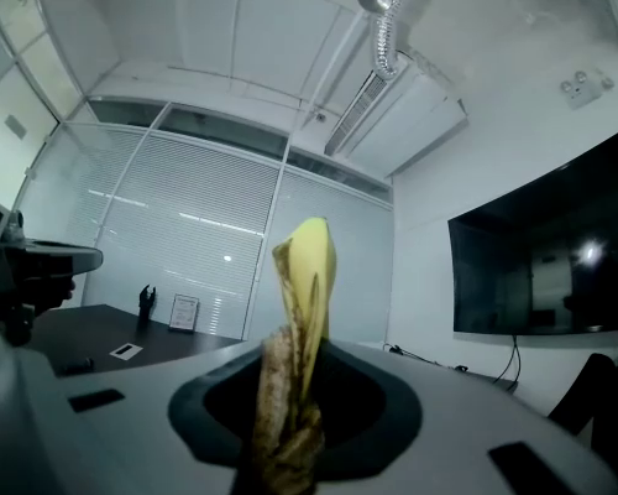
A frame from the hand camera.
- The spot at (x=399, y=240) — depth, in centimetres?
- 182.6 centimetres.
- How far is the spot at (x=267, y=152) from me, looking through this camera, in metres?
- 1.636 metres.
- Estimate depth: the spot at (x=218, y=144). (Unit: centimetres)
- 139.7 centimetres.
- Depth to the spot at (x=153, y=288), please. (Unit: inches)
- 37.9 inches.
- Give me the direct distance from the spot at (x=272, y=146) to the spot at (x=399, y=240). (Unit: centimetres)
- 158.2 centimetres.
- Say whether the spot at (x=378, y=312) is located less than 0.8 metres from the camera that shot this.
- Nope.
